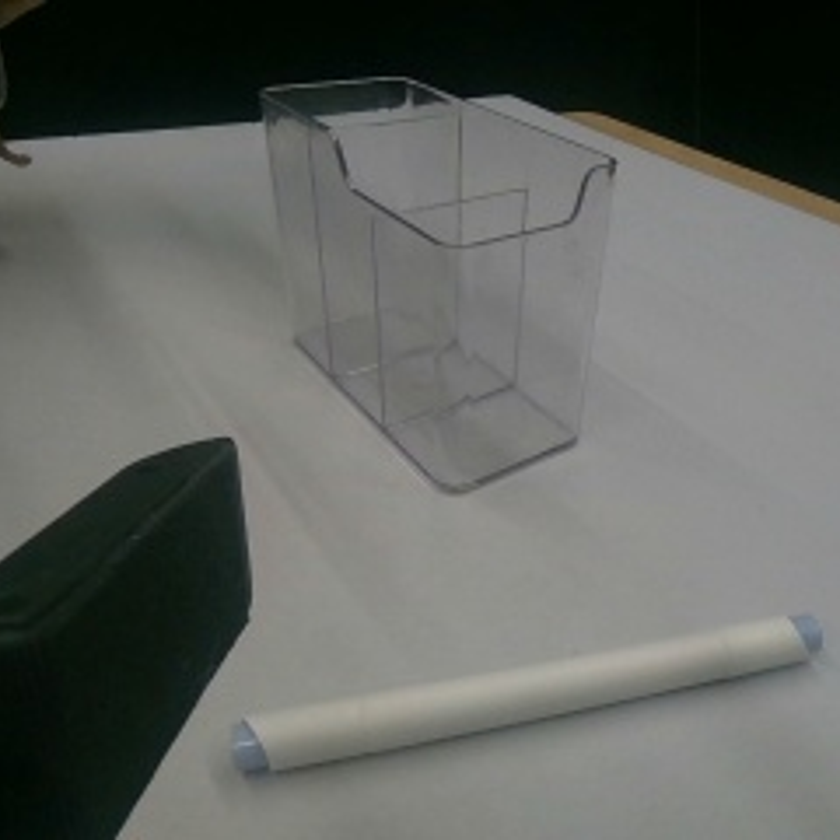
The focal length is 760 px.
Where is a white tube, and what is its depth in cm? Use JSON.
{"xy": [383, 722], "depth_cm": 17.3}
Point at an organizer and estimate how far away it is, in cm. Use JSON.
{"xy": [446, 204], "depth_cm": 28.7}
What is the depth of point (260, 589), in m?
0.214
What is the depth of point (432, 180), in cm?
29.1
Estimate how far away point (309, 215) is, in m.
0.265
